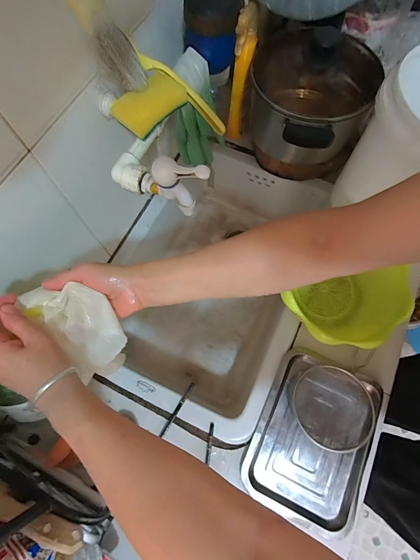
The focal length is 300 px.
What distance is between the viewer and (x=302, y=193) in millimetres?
704

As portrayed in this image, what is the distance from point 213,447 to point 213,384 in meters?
0.194

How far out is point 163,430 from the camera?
1.670 feet

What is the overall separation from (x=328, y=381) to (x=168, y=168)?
17.75 inches

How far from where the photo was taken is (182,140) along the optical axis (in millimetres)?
503

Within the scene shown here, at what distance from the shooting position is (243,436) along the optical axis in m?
0.500

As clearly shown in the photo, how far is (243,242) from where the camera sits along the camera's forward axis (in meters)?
0.328

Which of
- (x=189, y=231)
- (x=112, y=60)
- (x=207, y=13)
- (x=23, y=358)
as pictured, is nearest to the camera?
(x=23, y=358)

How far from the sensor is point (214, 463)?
0.495 m

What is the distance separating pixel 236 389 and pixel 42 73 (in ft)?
2.211

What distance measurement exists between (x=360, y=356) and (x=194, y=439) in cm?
33.0

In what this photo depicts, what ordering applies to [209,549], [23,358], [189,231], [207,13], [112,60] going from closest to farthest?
[209,549] < [23,358] < [112,60] < [207,13] < [189,231]

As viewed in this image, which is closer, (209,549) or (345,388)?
(209,549)

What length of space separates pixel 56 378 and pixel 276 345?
0.452 m

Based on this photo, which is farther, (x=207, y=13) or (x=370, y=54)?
(x=370, y=54)

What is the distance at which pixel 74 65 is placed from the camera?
37.7 cm

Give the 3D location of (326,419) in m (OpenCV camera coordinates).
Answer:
(0.202, 0.241, 0.511)

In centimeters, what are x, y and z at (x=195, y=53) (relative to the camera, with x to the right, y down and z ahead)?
(-2.3, -34.5, 45.0)

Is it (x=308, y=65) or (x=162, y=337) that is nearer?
(x=308, y=65)

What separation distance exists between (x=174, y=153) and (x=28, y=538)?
1.985ft

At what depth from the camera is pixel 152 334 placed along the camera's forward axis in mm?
740

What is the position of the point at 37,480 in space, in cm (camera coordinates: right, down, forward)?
(-23.9, 27.7, 41.0)

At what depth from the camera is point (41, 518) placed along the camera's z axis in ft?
1.149
